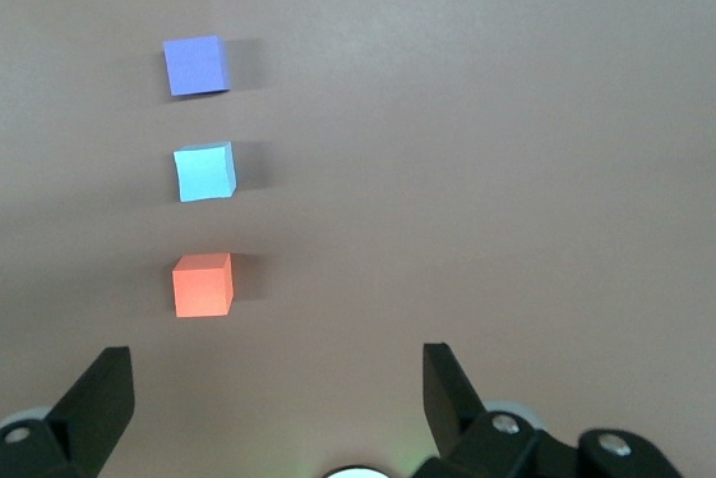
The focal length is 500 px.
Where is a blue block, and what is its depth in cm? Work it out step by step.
Position in the image: (195, 61)
Edge pixels: (167, 69), (226, 62)
Apparent span = √((226 - 167)² + (69 - 62)²) = 59 px
Real span ≈ 6.5 cm
Distance from the camera = focal length · real span / apparent span = 500 · 6.5 / 59 = 55.1 cm
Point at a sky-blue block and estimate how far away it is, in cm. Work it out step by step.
Position in the image: (207, 174)
Edge pixels: (202, 144), (208, 199)
Apparent span = √((208 - 202)² + (199 - 144)²) = 55 px
Real span ≈ 6.3 cm
Distance from the camera = focal length · real span / apparent span = 500 · 6.3 / 55 = 57.3 cm
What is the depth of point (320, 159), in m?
0.630
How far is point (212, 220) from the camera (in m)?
0.641
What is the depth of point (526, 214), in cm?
64.9
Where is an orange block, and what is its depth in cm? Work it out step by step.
Position in the image: (201, 276)
Edge pixels: (201, 254), (204, 315)
Apparent span = √((204 - 201)² + (315 - 254)²) = 61 px
Real span ≈ 7.7 cm
Distance from the camera = focal length · real span / apparent span = 500 · 7.7 / 61 = 63.1 cm
